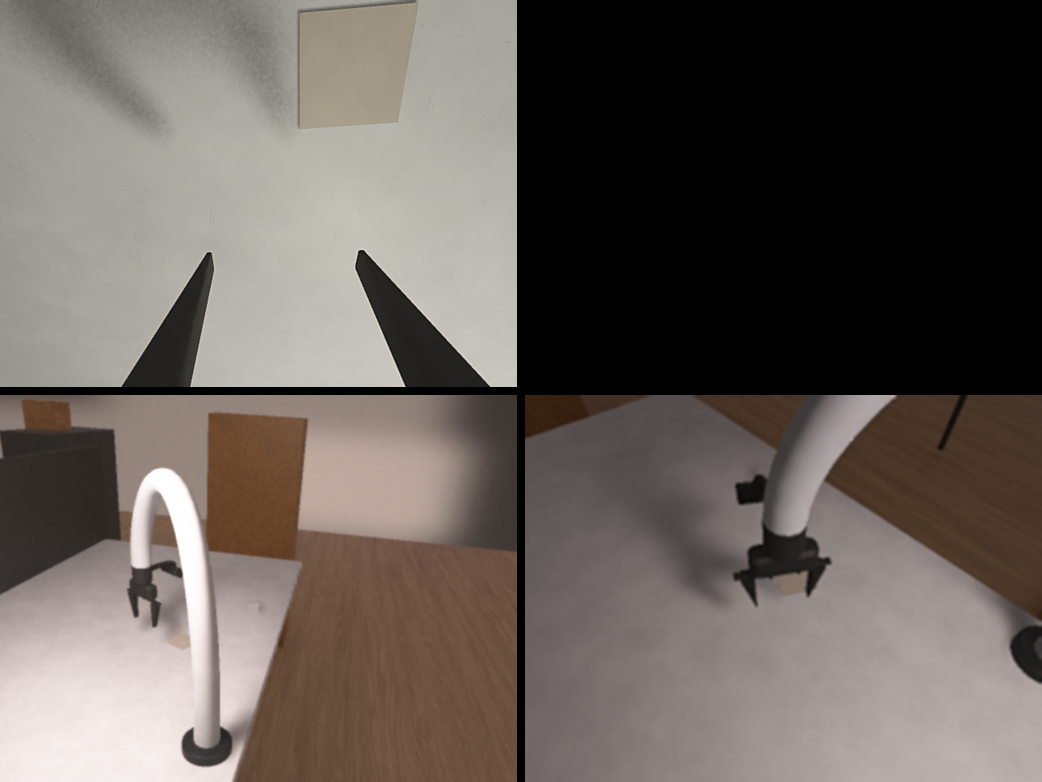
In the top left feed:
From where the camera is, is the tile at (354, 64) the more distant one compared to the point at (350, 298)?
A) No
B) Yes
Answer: A
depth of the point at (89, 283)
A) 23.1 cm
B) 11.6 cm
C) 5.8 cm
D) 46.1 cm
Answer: A
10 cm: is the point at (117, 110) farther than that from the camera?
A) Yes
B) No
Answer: A
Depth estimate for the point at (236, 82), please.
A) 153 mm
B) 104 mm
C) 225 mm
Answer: A
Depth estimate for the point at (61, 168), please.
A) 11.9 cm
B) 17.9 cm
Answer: B
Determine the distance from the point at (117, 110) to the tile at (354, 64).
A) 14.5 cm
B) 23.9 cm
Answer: A
